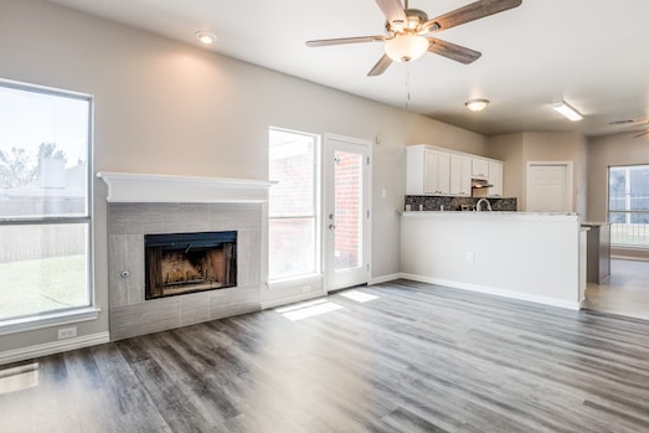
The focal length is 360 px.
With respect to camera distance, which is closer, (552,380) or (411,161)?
(552,380)

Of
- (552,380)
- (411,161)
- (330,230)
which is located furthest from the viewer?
(411,161)

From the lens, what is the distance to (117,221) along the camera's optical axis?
3111 mm

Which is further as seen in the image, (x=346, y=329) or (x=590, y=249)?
(x=590, y=249)

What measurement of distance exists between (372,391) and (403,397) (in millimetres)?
197

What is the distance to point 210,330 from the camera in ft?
11.3

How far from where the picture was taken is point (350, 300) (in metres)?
4.58

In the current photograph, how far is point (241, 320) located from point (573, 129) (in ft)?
24.9

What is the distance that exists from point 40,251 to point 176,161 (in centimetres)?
134

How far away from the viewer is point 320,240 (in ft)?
15.7

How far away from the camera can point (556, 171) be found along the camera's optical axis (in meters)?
7.77

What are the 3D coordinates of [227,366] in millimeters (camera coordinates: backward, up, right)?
(-2705, -1122, -731)

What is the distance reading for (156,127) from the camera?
3319 mm

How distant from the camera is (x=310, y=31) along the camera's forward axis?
327 cm

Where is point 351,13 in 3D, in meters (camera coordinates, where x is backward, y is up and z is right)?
(-2.96, 1.68, 0.22)

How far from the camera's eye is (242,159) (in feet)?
12.9

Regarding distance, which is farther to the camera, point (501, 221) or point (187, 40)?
point (501, 221)

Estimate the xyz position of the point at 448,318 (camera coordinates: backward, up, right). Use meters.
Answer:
(-3.93, -1.07, 1.30)

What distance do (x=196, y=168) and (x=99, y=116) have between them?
947 mm

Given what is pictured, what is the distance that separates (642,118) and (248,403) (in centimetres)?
785

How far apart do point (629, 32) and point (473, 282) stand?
3.22 m

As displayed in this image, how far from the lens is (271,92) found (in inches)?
166

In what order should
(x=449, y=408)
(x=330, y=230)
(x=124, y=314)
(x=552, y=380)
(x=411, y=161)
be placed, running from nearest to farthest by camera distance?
(x=449, y=408) < (x=552, y=380) < (x=124, y=314) < (x=330, y=230) < (x=411, y=161)
